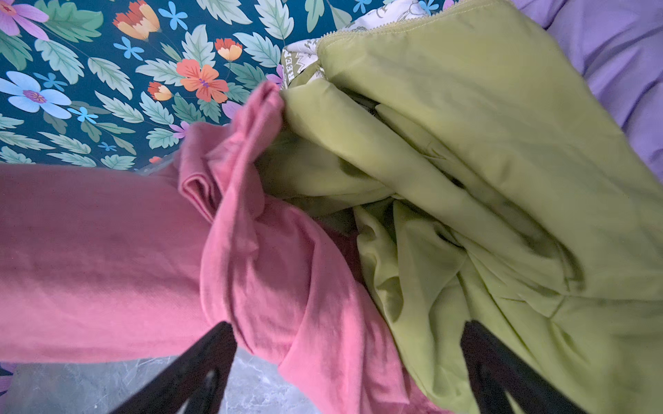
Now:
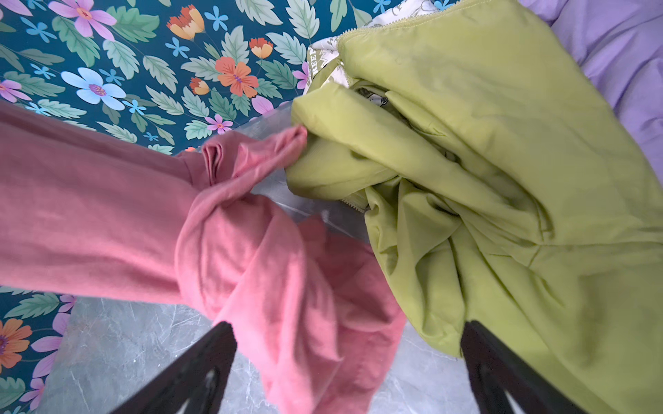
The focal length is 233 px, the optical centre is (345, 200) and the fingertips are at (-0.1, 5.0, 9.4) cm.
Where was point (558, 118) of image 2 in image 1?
[572, 146]
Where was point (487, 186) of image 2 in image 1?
[501, 220]
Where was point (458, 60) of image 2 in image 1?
[456, 72]
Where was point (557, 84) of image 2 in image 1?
[567, 106]
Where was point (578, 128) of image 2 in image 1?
[596, 160]
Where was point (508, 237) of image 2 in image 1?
[524, 281]
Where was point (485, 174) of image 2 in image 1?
[492, 203]
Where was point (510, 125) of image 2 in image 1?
[522, 153]
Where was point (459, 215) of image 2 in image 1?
[465, 248]
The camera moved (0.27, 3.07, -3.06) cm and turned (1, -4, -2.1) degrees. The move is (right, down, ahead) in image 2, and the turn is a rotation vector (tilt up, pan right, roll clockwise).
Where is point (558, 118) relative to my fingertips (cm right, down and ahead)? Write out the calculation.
In image 1: (572, 146)
Lens distortion: small
With the camera's turn undone = (572, 146) rotated by (-1, 4, 2.1) degrees = (607, 156)
Shift in x = 607 − 558 = 49 px
Pixels from centre = 607 − 345 = 262 px
Depth = (focal length × move right − pixels from centre × move ahead) / shift = (233 × 0.27 − 262 × (-3.06)) / 49 = (62.91 − (-801.72)) / 49 = 864.63 / 49 = 17.6 cm
Right of the camera ≈ 16.1 cm
Down from the camera ≈ -5.8 cm
From the fingertips = (right, down, depth) − fingertips = (16.1, -5.8, 17.6) − (-0.1, 5.0, 9.4) = (16.2, -10.8, 8.2) cm
Between the fingers? no
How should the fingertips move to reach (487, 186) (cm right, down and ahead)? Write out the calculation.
In image 1: (501, 220)
Lens distortion: small
With the camera's turn undone = (501, 220) rotated by (-1, 4, 2.1) degrees = (525, 232)
Shift in y = 232 − 186 = 46 px
Pixels from centre = 232 − 200 = 32 px
Depth = (focal length × move down − pixels from centre × move ahead) / shift = (233 × 3.07 − 32 × (-3.06)) / 46 = (715.31 − (-97.92)) / 46 = 813.23 / 46 = 17.7 cm
Right of the camera = (x − centre x) × depth / focal length = (487 − 345) × 17.7 / 233 = 10.8 cm
Down from the camera = (y − centre y) × depth / focal length = (186 − 200) × 17.7 / 233 = -1.1 cm
From the fingertips = (right, down, depth) − fingertips = (10.8, -1.1, 17.7) − (-0.1, 5.0, 9.4) = (10.9, -6.1, 8.3) cm
Between the fingers? no
